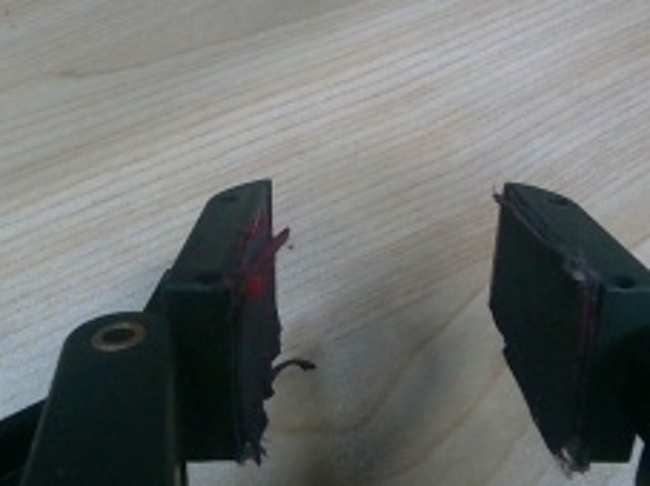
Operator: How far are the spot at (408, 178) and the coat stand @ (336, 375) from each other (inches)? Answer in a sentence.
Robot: I can't find the coat stand in this picture.
Operator: Where in the image do you see the worktop, and how far from the camera (in inches)?
Robot: (10, 55), 6.3 in
